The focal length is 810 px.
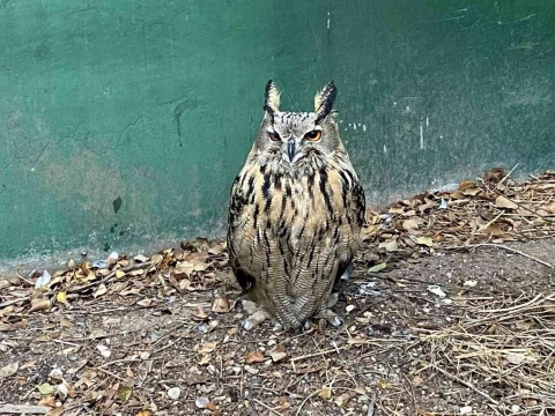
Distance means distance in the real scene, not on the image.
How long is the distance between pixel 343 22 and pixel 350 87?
1.12 ft

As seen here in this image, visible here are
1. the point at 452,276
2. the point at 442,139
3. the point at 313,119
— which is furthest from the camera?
the point at 442,139

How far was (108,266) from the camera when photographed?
4228 millimetres

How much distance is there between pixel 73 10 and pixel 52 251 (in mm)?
1212

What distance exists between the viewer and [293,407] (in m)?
3.22

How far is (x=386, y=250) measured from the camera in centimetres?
419

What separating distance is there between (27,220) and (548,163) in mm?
2994

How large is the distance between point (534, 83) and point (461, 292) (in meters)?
1.51

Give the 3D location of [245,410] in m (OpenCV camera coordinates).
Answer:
(-0.13, 0.81, 3.23)

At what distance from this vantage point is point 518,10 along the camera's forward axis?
14.5ft

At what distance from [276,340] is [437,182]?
1624 mm

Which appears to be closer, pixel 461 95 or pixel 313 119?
pixel 313 119

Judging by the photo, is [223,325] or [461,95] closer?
[223,325]

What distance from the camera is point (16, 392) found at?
3.31 metres

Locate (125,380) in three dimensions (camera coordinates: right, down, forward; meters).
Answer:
(-0.63, 0.72, 3.38)

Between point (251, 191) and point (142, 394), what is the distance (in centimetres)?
94

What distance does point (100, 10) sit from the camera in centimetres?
381

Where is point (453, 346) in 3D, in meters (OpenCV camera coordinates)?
(0.74, 0.58, 3.42)

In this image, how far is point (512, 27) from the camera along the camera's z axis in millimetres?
4431

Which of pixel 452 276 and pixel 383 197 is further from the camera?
pixel 383 197

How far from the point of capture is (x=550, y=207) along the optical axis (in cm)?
447

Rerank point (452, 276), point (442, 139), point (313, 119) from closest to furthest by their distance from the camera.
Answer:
point (313, 119) < point (452, 276) < point (442, 139)

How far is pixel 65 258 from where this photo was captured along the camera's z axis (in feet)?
13.7
